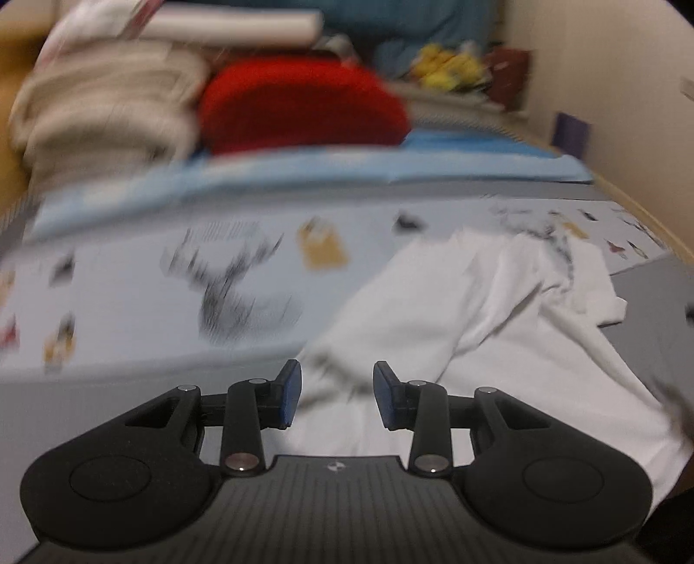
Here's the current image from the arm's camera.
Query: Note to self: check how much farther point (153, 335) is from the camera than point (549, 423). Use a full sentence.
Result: Point (153, 335) is more remote from the camera than point (549, 423) by 27.1 centimetres.
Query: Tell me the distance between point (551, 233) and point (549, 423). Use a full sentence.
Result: The Euclidean distance from point (551, 233) to point (549, 423) measures 67.8 centimetres.
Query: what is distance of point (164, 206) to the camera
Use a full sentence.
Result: The camera is separated from point (164, 206) by 57.7 centimetres.
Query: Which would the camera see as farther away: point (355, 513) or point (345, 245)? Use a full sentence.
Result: Between point (355, 513) and point (345, 245), the object deeper in the scene is point (345, 245).
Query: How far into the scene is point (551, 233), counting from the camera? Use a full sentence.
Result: From where the picture was taken, point (551, 233) is about 58.6 centimetres away.
